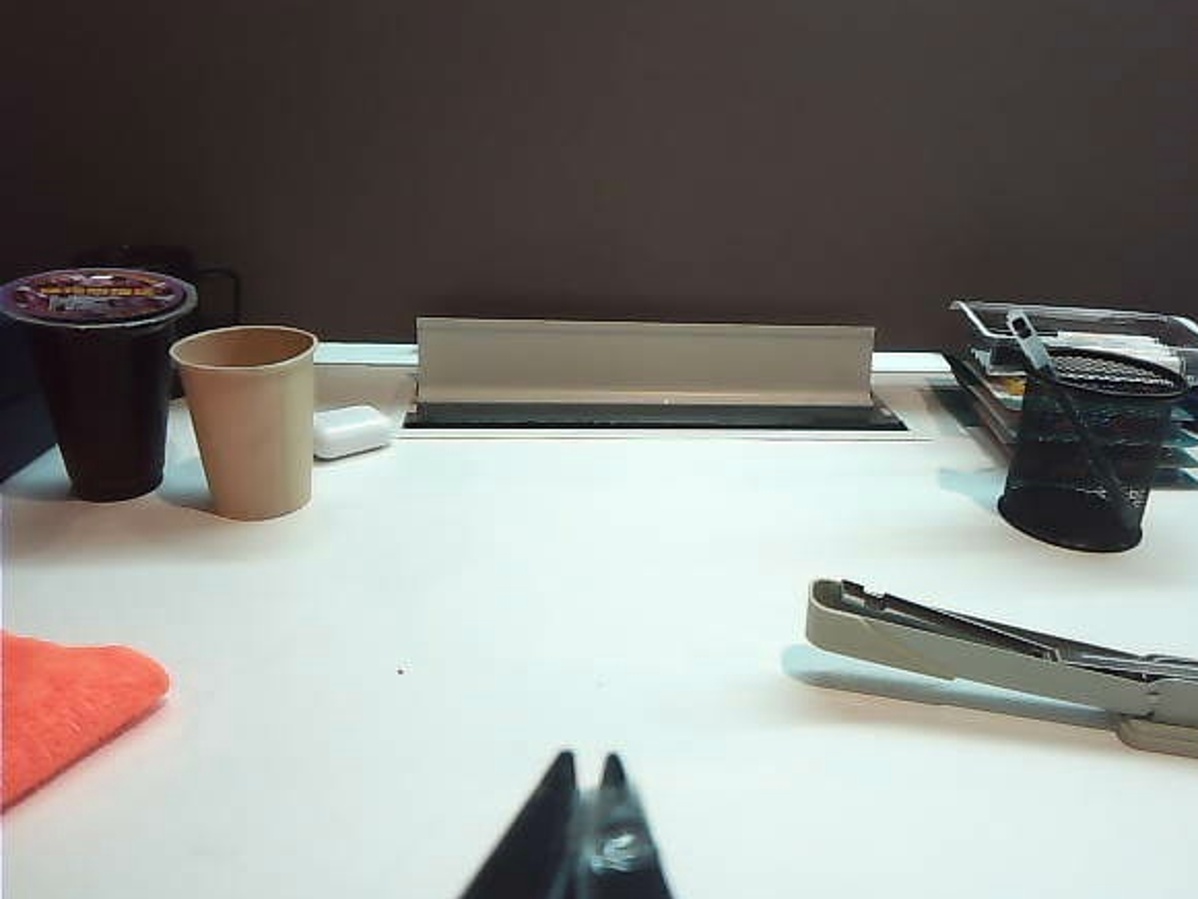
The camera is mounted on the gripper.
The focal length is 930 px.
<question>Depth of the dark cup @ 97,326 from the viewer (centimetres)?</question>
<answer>approximately 47.4 cm</answer>
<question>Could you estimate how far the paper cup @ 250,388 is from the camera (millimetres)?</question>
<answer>approximately 485 mm</answer>
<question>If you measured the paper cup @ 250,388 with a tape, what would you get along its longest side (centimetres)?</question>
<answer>approximately 10.9 cm</answer>
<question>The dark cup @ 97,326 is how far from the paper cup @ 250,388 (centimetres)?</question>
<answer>approximately 7.8 cm</answer>
